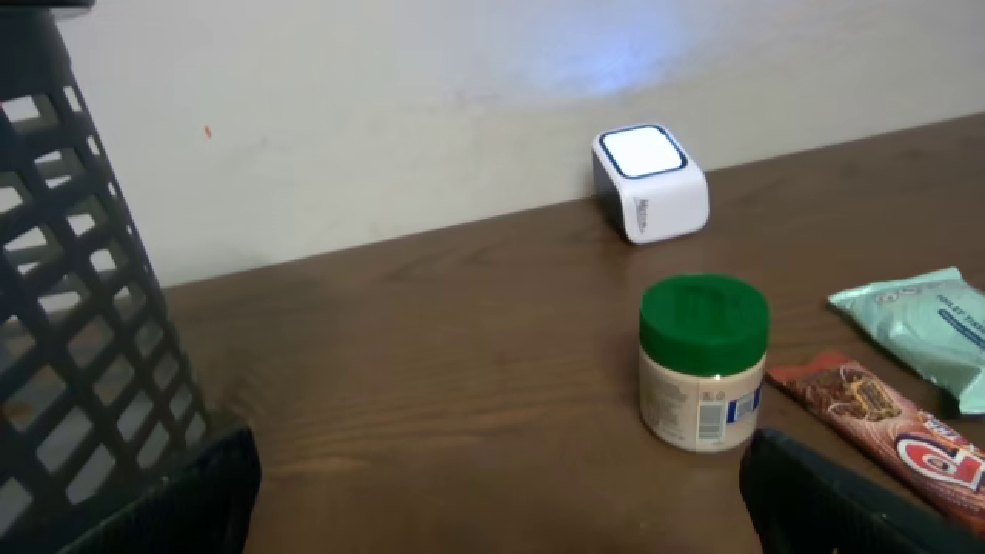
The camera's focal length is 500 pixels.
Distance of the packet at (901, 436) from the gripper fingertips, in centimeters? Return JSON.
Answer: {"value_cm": 26.3}
